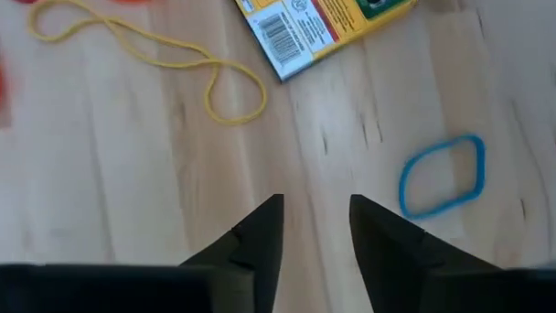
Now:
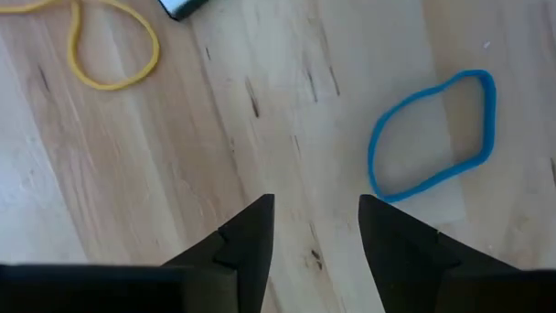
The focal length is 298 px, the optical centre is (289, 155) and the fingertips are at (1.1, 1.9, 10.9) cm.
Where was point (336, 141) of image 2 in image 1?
[378, 174]
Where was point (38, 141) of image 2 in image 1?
[171, 156]
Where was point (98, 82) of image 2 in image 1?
[220, 117]
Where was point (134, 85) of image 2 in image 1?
[245, 123]
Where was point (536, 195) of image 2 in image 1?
[511, 223]
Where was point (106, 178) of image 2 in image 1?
[215, 188]
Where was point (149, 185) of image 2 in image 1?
[245, 199]
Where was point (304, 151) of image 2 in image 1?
[356, 179]
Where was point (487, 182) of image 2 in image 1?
[479, 211]
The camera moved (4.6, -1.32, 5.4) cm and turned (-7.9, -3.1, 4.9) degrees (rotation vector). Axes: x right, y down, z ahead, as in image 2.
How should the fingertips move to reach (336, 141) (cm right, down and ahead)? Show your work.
Match in image 1: (378, 174)
Lens distortion: small
Corrected for the turn = (378, 174) rotated by (7.9, 3.1, -4.9) degrees = (396, 124)
Parallax in x = 396 - 336 = 60 px
Pixels from centre = 396 - 289 = 107 px
Depth = (focal length * move right - pixels from centre * move ahead) / parallax = (298 * 4.6 - 107 * 5.4) / 60 = (1370.8 - 577.8) / 60 = 793 / 60 = 13.2 cm
Right of the camera = (x - centre x) * depth / focal length = (336 - 289) * 13.2 / 298 = 2.1 cm
Down from the camera = (y - centre y) * depth / focal length = (141 - 155) * 13.2 / 298 = -0.6 cm
Offset = (right, down, depth) - fingertips = (2.1, -0.6, 13.2) - (1.1, 1.9, 10.9) = (1.0, -2.5, 2.3) cm
Would the fingertips close on that exact spot? no
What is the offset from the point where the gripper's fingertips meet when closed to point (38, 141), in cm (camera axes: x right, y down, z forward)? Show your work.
Match in image 1: (171, 156)
Lens distortion: small
Corrected for the turn = (171, 156) rotated by (7.9, 3.1, -4.9) degrees = (187, 124)
Parallax in x = 187 - 38 = 149 px
Pixels from centre = 187 - 289 = -102 px
Depth = (focal length * move right - pixels from centre * move ahead) / parallax = (298 * 4.6 - (-102) * 5.4) / 149 = (1370.8 - (-550.8)) / 149 = 1921.6 / 149 = 12.9 cm
Right of the camera = (x - centre x) * depth / focal length = (38 - 289) * 12.9 / 298 = -10.9 cm
Down from the camera = (y - centre y) * depth / focal length = (141 - 155) * 12.9 / 298 = -0.6 cm
Offset = (right, down, depth) - fingertips = (-10.9, -0.6, 12.9) - (1.1, 1.9, 10.9) = (-12.0, -2.5, 2.0) cm
Would the fingertips close on that exact spot? no
